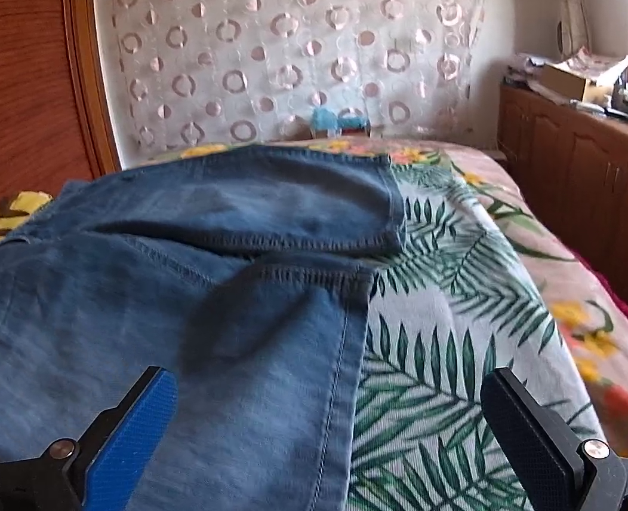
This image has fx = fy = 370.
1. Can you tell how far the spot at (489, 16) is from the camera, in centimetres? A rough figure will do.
151 cm
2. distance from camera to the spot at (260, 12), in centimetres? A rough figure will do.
164 cm
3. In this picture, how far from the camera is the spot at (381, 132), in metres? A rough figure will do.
1.89 m
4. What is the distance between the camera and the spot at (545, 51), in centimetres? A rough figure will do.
154 cm
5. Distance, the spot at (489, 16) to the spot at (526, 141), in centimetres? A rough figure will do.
70 cm
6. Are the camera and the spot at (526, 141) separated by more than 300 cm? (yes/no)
no
